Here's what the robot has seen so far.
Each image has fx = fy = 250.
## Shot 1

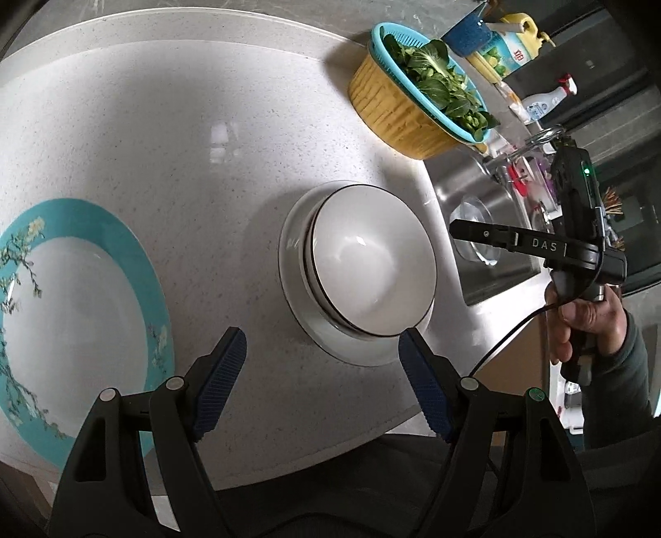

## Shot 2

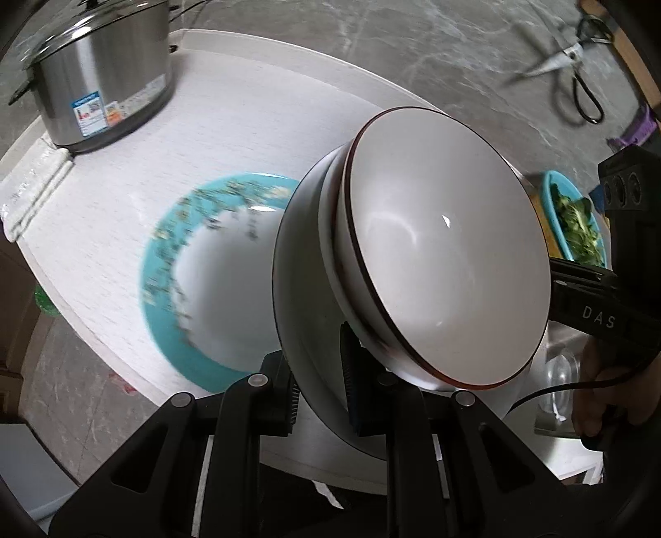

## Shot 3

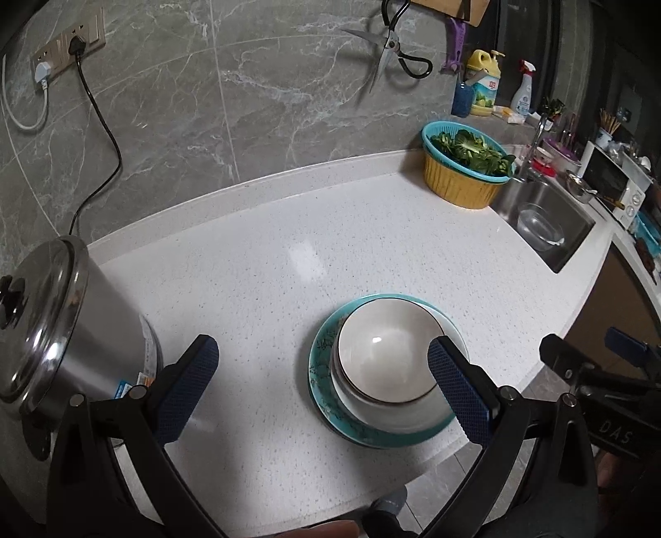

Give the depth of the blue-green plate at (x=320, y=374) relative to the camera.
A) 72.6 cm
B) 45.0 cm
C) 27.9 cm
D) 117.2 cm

C

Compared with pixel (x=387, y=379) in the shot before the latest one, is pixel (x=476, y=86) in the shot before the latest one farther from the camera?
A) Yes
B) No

A

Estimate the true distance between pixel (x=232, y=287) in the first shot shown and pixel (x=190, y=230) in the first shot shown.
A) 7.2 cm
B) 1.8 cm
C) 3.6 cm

A

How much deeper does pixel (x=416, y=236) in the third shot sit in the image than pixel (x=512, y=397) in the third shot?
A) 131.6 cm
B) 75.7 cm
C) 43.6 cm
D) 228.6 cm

C

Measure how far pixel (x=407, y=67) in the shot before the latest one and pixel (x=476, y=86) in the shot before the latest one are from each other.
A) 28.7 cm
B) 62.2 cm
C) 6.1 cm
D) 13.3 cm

D

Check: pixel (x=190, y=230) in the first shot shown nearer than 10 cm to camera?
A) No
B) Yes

A

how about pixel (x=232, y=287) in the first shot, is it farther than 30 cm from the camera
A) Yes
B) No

B

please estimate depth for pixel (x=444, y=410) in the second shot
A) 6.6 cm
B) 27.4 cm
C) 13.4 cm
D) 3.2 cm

A

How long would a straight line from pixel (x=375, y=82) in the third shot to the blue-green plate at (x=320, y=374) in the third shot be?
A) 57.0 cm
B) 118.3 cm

A

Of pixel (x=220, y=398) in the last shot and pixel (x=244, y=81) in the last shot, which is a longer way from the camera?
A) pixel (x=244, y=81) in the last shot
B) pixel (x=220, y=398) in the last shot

A

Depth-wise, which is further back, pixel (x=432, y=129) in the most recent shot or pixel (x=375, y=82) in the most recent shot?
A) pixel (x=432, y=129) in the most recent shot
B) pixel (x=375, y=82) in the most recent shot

A

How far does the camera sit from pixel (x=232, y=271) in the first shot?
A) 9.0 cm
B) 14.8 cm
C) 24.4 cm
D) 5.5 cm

C

